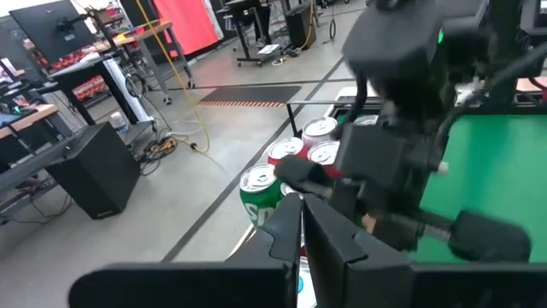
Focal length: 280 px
Q1. distance from the point at column 523, row 110 to the point at column 305, row 94 in m? Reply in plain English.
A1. They're about 2.46 m apart.

Q2. Of the point at column 263, row 130 and the point at column 111, row 210, which one is farther from the camera? Reply in plain English.
A2. I think the point at column 263, row 130.

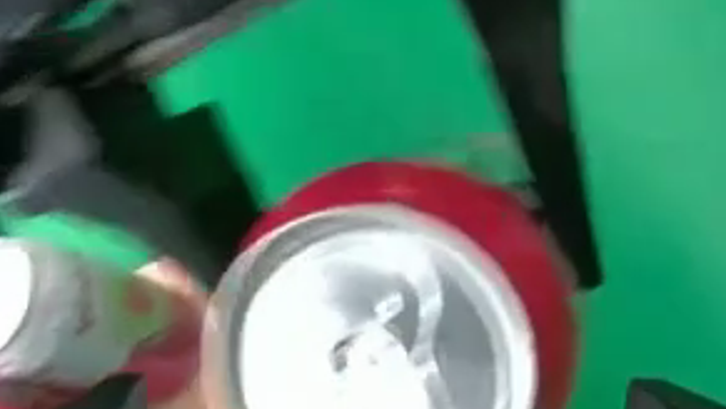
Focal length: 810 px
Q3. distance from the point at column 697, row 63 to the point at column 360, row 23 in m? Reply in plain English.
A3. They're about 0.19 m apart.

Q4. Of the point at column 535, row 367 and the point at column 582, row 195, which one is farther from the camera? Reply in plain English.
A4. I think the point at column 582, row 195.

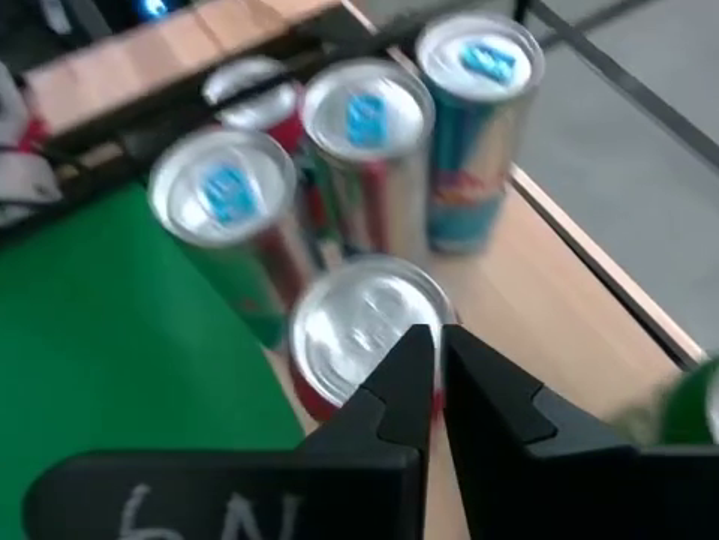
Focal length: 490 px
Q5. distance from the point at column 450, row 42 to the point at column 544, row 416 in m? Reply in plain English.
A5. They're about 0.18 m apart.

Q6. Of the point at column 450, row 42 and the point at column 351, row 419, which one is farther from the camera? Reply in plain English.
A6. I think the point at column 450, row 42.

